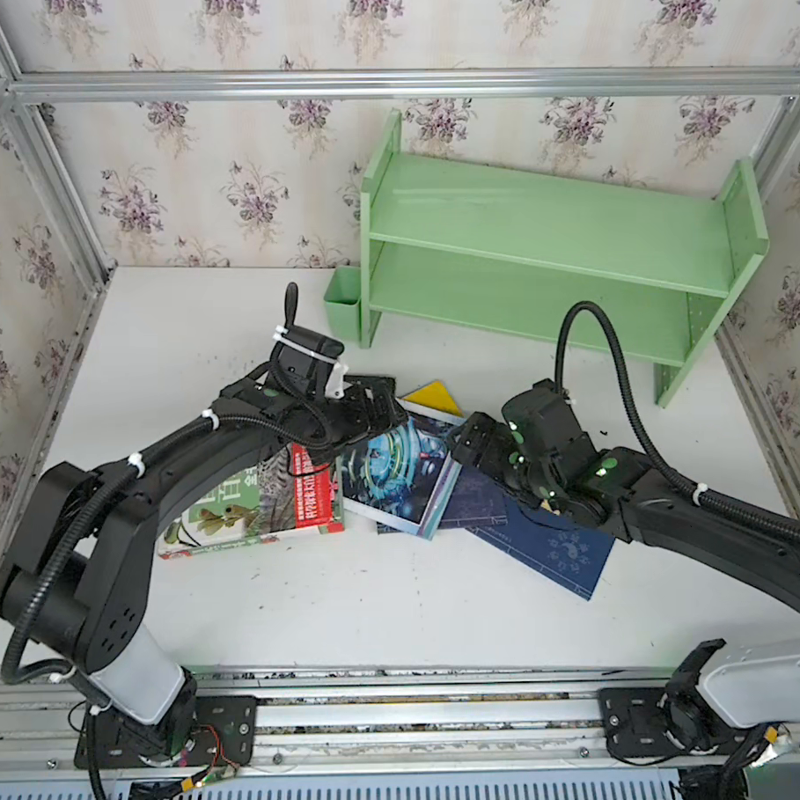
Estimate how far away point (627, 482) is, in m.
0.605
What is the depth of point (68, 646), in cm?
44.1
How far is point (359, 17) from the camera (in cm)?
96.1
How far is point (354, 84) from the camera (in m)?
1.008
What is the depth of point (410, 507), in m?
0.877
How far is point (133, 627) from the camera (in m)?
0.483
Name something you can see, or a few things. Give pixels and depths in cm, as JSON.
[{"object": "aluminium frame horizontal bar", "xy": [278, 84], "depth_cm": 101.1}]
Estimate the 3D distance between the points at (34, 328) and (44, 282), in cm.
8.2
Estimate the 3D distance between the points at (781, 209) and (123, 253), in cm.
118.1
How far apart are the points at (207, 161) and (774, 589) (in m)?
1.021
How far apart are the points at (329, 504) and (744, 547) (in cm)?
51.3
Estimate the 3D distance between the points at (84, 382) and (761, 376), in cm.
117.6
